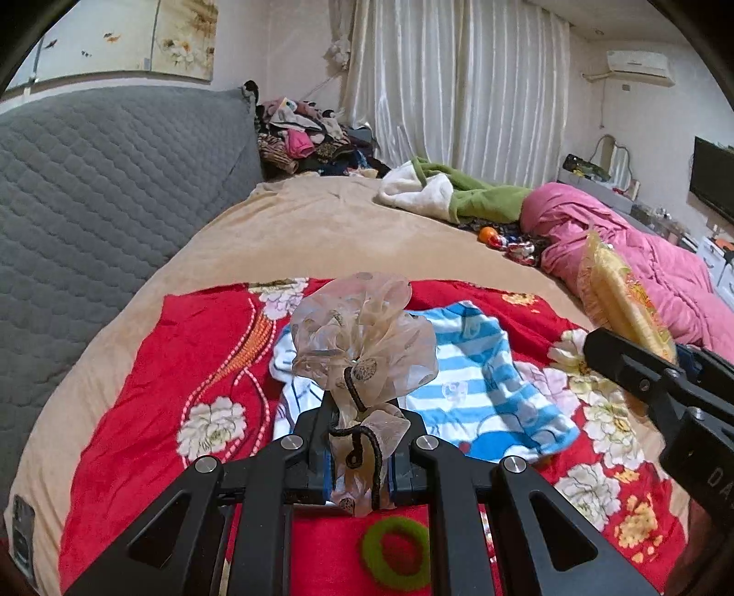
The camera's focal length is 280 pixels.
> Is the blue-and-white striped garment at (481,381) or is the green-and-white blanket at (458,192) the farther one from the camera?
The green-and-white blanket
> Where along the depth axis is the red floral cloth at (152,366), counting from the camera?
33.7 centimetres
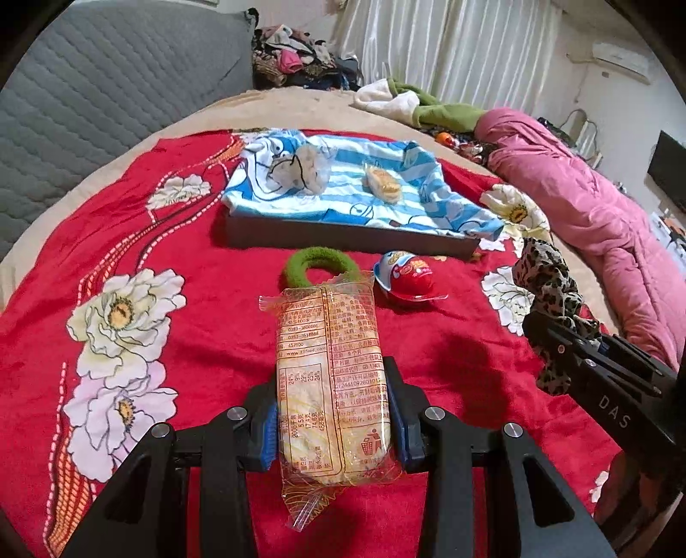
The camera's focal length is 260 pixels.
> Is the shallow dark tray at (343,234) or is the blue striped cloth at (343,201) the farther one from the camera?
The blue striped cloth
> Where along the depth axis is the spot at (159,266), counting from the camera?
22.0 centimetres
